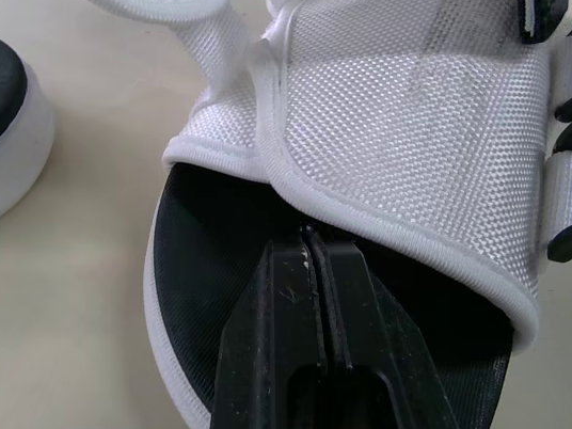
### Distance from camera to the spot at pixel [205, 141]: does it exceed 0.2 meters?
nope

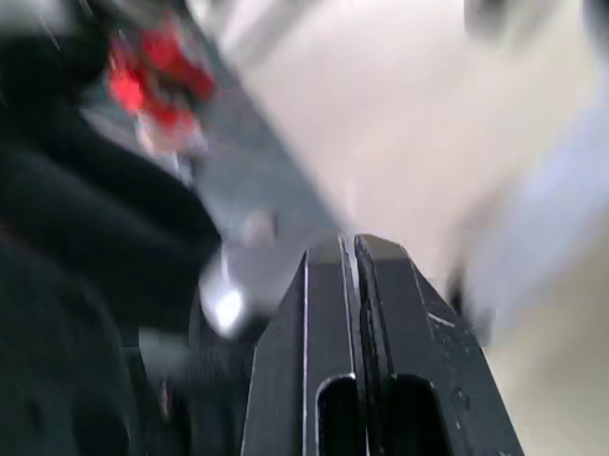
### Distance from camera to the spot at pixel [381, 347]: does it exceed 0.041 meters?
yep

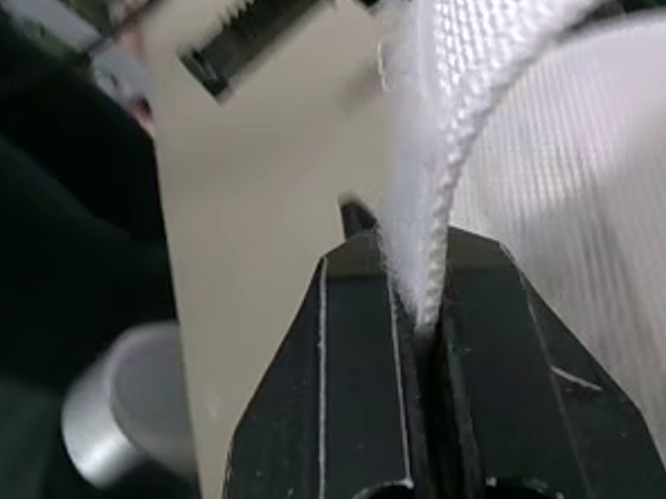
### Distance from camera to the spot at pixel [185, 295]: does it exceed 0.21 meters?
yep

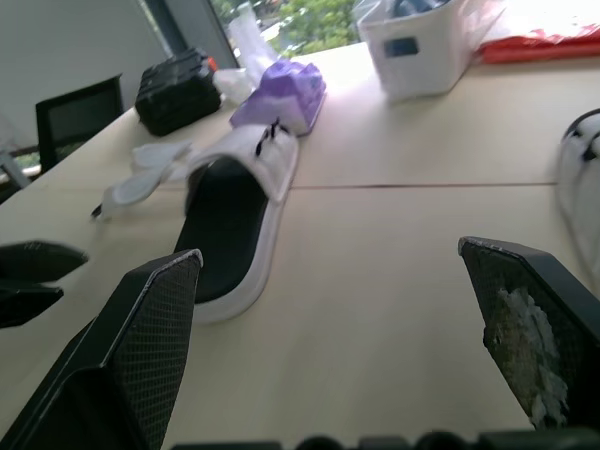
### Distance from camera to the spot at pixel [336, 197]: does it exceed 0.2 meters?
yep

